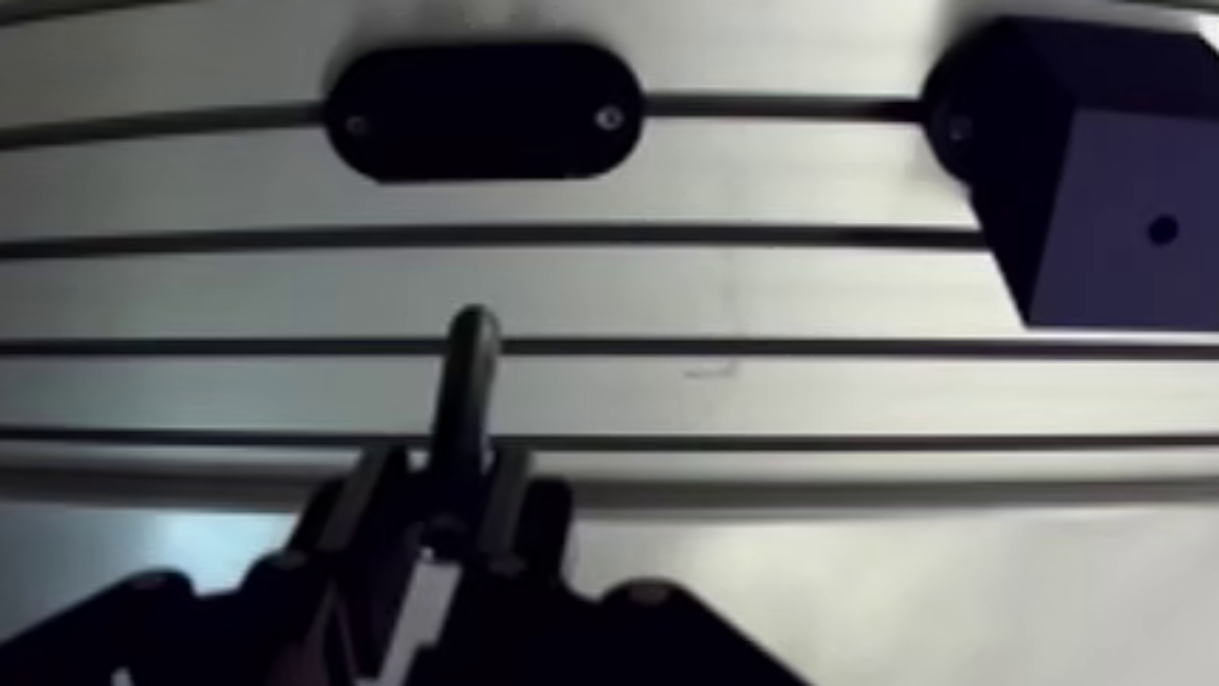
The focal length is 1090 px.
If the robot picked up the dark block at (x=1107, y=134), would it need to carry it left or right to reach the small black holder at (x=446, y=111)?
Left.
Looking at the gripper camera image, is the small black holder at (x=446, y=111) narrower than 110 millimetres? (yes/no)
Yes.
